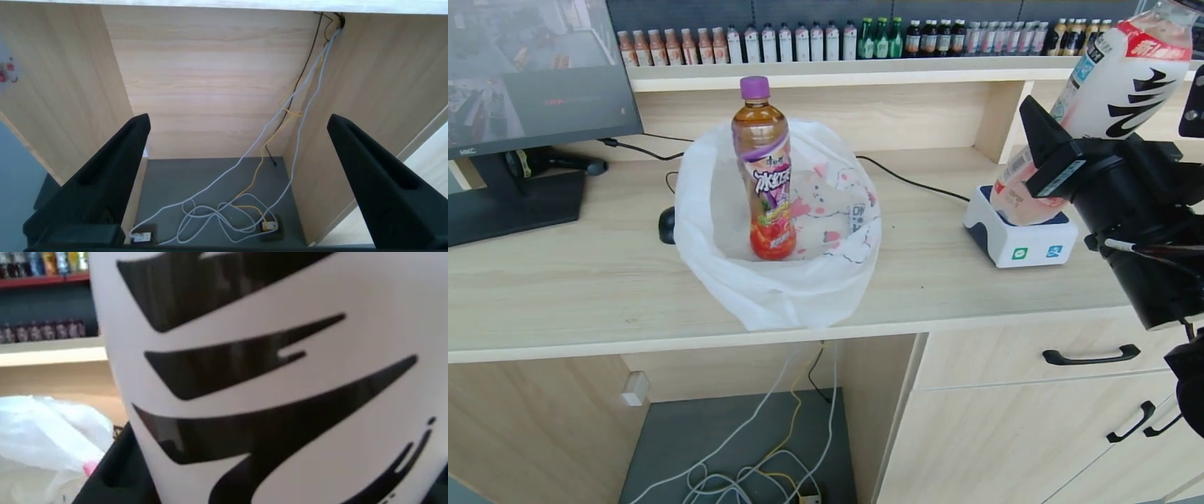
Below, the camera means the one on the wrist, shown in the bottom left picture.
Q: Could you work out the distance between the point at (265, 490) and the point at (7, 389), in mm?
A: 678 millimetres
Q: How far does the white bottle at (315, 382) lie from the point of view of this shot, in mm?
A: 53 millimetres
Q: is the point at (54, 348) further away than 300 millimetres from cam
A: yes
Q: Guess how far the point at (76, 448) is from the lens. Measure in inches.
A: 15 inches
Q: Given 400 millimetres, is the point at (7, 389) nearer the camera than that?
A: no
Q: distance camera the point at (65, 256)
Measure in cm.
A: 185 centimetres
